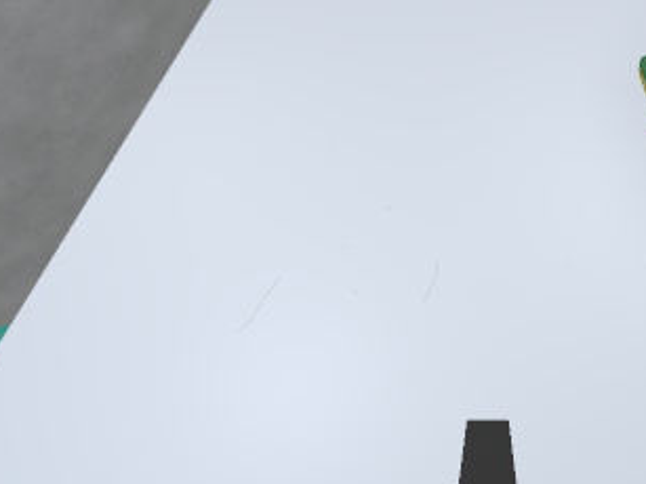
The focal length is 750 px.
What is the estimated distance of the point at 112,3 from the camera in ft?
2.493

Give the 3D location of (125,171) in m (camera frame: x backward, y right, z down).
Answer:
(-0.457, -0.110, -0.040)

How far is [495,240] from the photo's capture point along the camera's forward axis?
0.377m

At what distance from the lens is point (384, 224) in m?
0.400

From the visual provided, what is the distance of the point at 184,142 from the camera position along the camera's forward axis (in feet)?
1.450

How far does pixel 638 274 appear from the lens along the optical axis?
351 mm

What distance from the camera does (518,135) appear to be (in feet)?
1.215

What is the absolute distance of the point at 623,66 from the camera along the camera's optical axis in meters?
0.349

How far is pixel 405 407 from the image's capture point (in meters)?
0.400

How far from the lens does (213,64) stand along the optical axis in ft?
1.419

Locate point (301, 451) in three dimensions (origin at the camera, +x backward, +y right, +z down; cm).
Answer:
(-42.4, -1.0, 11.6)
